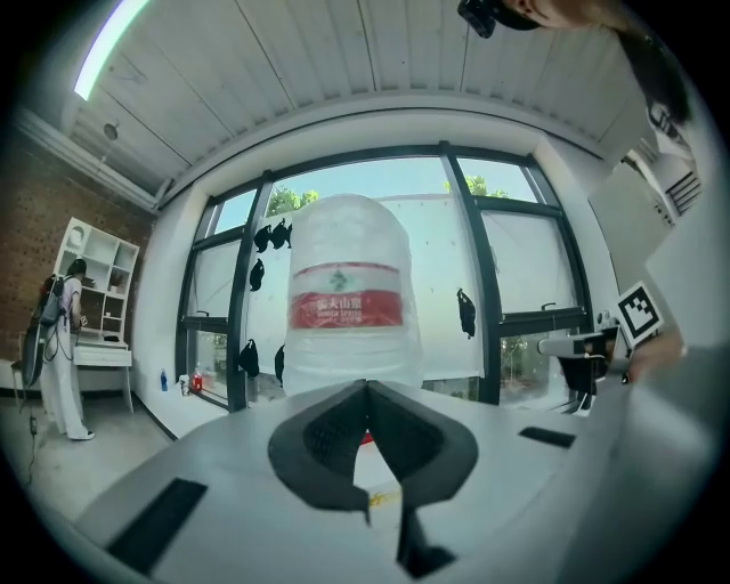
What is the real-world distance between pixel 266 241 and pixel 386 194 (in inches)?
39.56

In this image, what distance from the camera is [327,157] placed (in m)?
1.336

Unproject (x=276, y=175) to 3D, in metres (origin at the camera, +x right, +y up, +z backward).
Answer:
(-0.871, 1.231, -1.439)

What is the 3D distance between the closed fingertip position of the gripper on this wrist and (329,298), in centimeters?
15.3

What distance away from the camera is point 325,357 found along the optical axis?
0.226 metres

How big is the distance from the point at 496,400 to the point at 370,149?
2.059m

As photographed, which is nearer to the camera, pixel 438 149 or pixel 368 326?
pixel 368 326

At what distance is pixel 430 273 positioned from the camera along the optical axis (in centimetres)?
99.7

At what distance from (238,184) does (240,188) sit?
56 mm

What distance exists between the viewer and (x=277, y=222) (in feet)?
4.224

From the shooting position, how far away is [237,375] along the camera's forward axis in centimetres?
102.9

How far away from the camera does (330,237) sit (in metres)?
0.263

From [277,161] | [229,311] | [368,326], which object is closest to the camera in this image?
[368,326]

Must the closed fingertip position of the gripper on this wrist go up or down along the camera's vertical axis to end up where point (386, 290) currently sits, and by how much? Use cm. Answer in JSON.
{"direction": "up", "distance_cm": 6.1}

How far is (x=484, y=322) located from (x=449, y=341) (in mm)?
222

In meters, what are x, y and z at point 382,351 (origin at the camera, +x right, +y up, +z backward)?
(0.030, -0.083, -0.242)

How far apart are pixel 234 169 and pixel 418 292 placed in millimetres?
2129

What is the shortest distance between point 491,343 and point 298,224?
1022 millimetres

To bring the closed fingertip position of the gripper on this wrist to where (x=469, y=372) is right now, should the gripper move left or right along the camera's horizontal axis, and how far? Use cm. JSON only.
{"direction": "right", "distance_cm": 60.5}

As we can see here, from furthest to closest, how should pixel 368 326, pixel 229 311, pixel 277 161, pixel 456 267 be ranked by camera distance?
pixel 277 161 > pixel 229 311 > pixel 456 267 > pixel 368 326

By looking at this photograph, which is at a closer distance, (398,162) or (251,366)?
(251,366)

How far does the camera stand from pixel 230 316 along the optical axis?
3.610ft

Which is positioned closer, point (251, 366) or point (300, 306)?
point (300, 306)

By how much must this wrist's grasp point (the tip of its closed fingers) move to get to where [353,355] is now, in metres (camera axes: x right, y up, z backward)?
(-0.020, -0.029, -0.118)

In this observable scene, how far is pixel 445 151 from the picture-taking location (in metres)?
1.083

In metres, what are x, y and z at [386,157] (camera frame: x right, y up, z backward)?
(0.209, 1.190, -1.246)

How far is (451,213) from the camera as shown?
41.28 inches
